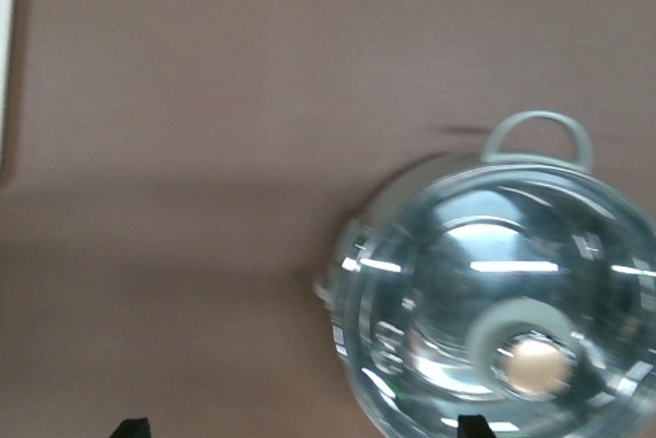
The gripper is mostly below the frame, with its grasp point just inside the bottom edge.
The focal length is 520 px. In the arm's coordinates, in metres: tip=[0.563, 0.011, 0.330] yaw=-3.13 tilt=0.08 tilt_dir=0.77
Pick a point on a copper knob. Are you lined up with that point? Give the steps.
Copper knob: at (536, 367)
Going straight down, the gripper lands at: (341, 257)
Gap right in the image ≈ 0.123 m
Gap up in the image ≈ -0.049 m
Image right, in the arm's axes = (cos(yaw), sin(yaw)) = (cos(-3.13), sin(-3.13)) = (-1.000, -0.012)
Image up, in the arm's axes = (-sin(yaw), cos(yaw)) = (0.012, -1.000)
Move = gap right × image right + gap up × image up = 0.123 × (-1.000, -0.012) + (-0.049) × (0.012, -1.000) = (-0.124, 0.048) m
New position = tip + move = (0.563, 0.011) + (-0.124, 0.048) = (0.439, 0.059) m
Distance to move = √((-0.124)² + 0.048²) = 0.133 m
Lined up (within 0.02 m)? 0.133 ≥ 0.02, so no
